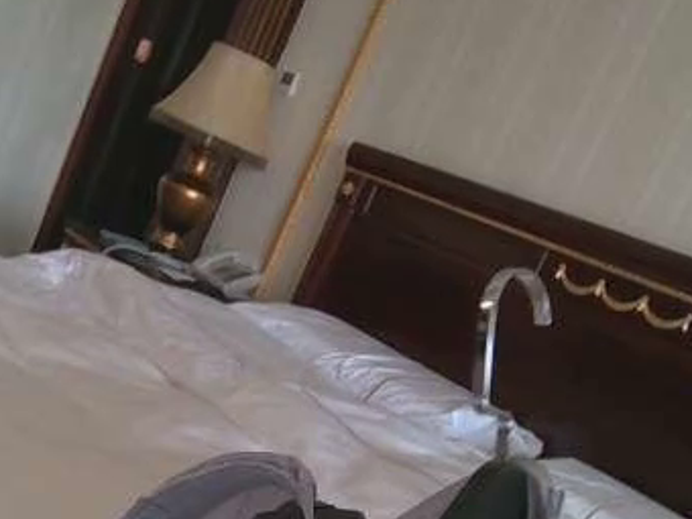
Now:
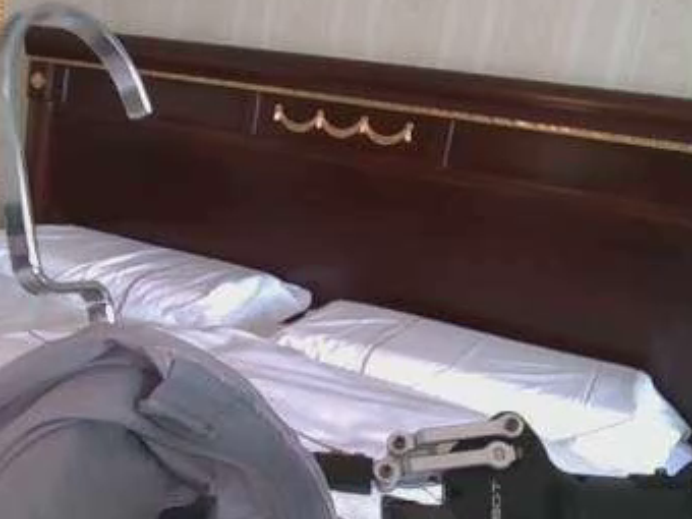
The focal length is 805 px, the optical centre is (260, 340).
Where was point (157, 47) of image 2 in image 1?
[466, 188]
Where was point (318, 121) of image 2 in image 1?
[598, 289]
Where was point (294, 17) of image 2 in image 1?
[600, 191]
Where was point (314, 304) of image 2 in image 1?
[544, 454]
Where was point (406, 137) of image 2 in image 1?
[683, 326]
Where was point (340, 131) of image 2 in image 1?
[618, 303]
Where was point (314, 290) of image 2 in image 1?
[547, 442]
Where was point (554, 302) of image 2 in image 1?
out of view
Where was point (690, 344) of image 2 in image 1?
out of view
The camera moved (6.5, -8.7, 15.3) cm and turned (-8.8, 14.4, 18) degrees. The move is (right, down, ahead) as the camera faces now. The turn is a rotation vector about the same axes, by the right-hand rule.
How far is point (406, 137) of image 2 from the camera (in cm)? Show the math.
In image 1: (683, 326)
Lens distortion: small
With the camera's turn undone = (683, 326) rotated by (8.8, -14.4, -18) degrees = (419, 117)
Parallax in y = 117 − 137 = -20 px
Pixels from centre = 117 − 340 = -223 px
Depth = (focal length × move down − pixels from centre × move ahead) ÷ parallax = (805 × (-8.7) − (-223) × 15.3) ÷ (-20) = (-7003.5 − (-3411.9)) ÷ (-20) = -3591.6 ÷ (-20) = 179.6 cm
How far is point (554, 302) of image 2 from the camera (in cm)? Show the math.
In image 1: out of view, so can't triangulate
Depth ≈ 169.6 cm
